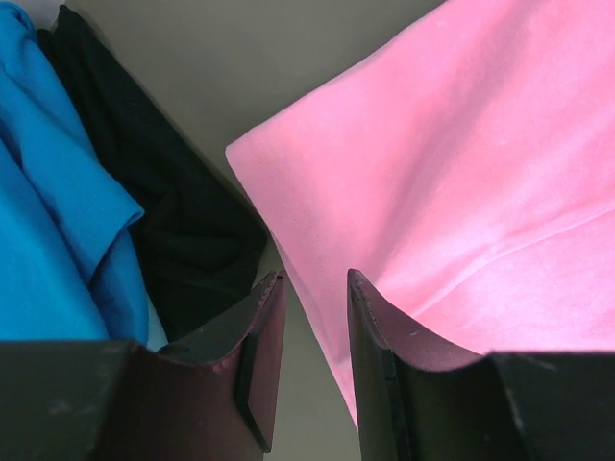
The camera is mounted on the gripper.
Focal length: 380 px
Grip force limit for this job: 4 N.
Work out which of the spot at pixel (242, 329) and the spot at (183, 221) is closer to the camera. Tell me briefly.
Answer: The spot at pixel (242, 329) is the nearer one.
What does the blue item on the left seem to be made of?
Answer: Soft fabric.
Can you measure the spot at pixel (406, 246) to the spot at (183, 221)? A rough figure will do. Tell me briefly.
Answer: Roughly 12 cm.
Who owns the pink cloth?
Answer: Can't tell from the photo.
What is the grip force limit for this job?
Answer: 4 N.
If I'm looking through this camera, how far away is the spot at (48, 221)? A rough figure will do. Tell me briefly.
Answer: Roughly 17 cm.
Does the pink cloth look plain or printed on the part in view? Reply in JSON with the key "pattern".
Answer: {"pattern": "plain"}
